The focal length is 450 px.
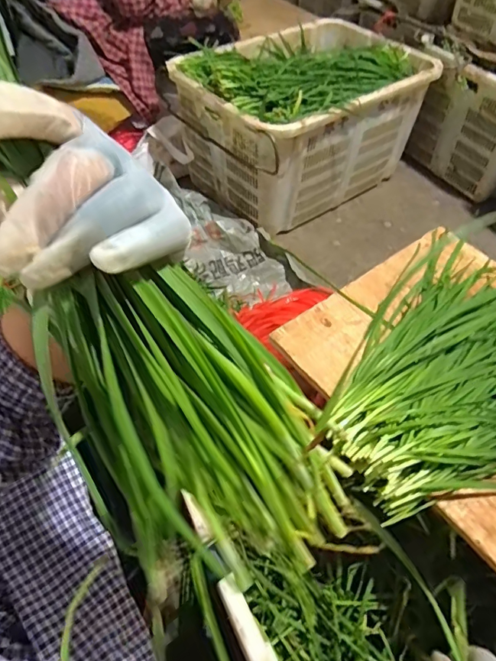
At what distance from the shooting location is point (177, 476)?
0.236 m

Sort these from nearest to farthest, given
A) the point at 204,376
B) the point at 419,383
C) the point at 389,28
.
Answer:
1. the point at 204,376
2. the point at 419,383
3. the point at 389,28

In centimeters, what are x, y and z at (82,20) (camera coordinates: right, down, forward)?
(-44.2, -82.6, 120.3)

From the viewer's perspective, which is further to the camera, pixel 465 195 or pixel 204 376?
pixel 465 195

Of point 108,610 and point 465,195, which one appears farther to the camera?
point 465,195

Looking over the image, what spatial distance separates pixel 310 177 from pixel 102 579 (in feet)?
3.456

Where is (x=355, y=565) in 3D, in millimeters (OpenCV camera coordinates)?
(137, 298, 574)

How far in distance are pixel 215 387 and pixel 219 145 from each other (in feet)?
3.514

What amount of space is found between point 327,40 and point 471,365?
124.5 cm

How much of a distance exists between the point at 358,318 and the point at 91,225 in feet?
1.624

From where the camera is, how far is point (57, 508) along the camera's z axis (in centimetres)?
42.5

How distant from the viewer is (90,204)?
0.202 m

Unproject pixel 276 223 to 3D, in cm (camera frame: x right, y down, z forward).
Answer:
(7.8, -29.5, 124.2)

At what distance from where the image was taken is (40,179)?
0.632 ft

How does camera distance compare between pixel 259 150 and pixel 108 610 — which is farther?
pixel 259 150

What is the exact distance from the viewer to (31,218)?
19.1 cm

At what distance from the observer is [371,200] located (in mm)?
1419

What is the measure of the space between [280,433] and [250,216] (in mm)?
1071

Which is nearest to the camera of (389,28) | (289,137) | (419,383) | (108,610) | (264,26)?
(108,610)

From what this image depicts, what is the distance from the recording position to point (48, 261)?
196mm

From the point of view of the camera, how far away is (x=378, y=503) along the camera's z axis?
1.595 ft

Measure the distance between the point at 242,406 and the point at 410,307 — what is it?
47.1 cm

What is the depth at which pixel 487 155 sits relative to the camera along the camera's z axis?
133.1 centimetres
